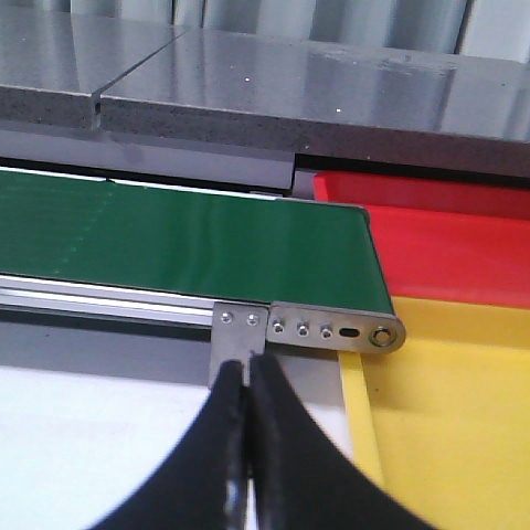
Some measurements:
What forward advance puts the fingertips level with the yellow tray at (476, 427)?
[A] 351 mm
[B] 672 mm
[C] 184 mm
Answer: C
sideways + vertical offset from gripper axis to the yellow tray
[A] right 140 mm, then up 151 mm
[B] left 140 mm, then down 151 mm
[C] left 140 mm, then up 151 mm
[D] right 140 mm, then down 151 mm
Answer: D
